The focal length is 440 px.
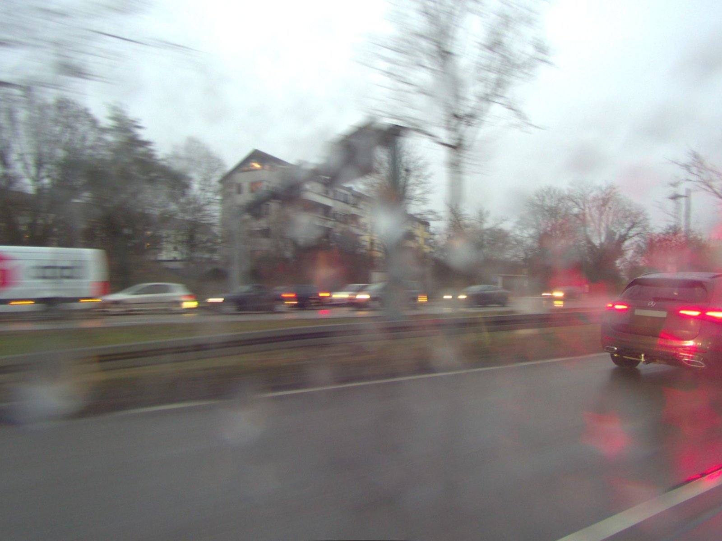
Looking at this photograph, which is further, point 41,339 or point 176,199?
point 176,199

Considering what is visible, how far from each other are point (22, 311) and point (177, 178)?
19622mm

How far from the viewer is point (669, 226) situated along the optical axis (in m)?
19.8

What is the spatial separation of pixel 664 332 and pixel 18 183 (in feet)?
109

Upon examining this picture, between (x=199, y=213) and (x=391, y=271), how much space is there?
3079 cm

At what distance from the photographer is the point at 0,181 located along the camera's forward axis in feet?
88.4

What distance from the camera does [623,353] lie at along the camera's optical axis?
6.04 meters

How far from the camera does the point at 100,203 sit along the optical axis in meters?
34.5

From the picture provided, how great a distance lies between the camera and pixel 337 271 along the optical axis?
142 feet

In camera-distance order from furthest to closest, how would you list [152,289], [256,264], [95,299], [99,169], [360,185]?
[256,264] → [99,169] → [152,289] → [95,299] → [360,185]

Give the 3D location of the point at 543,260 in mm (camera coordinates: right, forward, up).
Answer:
(22462, 54521, 1136)

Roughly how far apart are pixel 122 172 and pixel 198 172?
8892mm

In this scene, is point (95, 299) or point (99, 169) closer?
point (95, 299)

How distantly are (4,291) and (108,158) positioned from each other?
22.5m

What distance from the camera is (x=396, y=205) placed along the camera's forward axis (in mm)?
14003

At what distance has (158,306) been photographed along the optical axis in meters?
21.3

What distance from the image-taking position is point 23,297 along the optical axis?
629 inches

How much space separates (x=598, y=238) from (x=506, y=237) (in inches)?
683

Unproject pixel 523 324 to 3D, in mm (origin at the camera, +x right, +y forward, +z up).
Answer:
(3567, 9717, -1133)

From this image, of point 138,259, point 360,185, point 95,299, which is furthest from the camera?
point 138,259

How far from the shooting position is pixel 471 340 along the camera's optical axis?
31.3 feet

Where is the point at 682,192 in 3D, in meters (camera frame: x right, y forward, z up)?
(17.71, 24.33, 4.13)

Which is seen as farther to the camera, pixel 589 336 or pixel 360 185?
pixel 360 185
